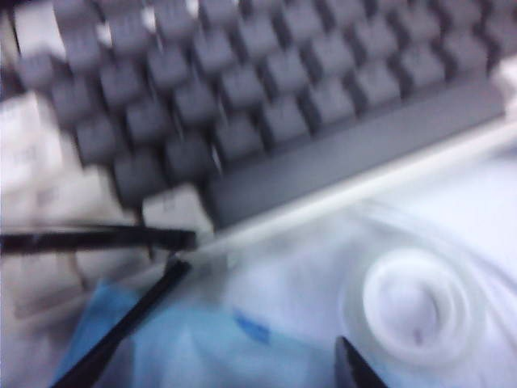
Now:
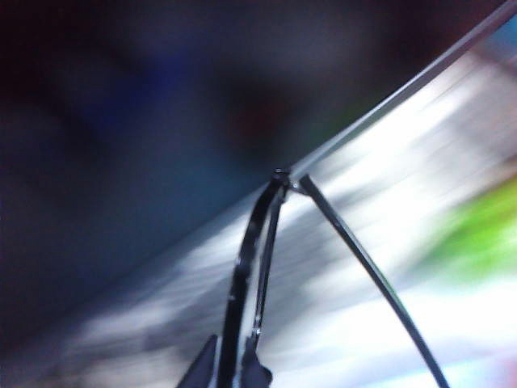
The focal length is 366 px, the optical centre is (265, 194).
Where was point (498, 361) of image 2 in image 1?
out of view
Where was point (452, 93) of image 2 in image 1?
out of view
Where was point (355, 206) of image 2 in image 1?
out of view
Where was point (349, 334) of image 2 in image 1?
[410, 204]
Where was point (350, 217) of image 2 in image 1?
out of view
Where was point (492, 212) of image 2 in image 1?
out of view
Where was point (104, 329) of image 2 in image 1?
out of view
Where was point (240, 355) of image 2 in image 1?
on the gripper
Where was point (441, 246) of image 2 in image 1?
out of view
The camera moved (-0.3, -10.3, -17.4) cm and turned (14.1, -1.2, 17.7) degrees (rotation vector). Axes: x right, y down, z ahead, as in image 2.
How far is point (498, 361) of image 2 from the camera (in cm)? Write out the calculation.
Match in image 1: out of view, so can't triangulate
Estimated depth ≈ 29.6 cm
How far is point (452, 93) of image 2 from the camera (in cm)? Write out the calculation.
Match in image 1: out of view, so can't triangulate
Estimated depth ≈ 39.5 cm
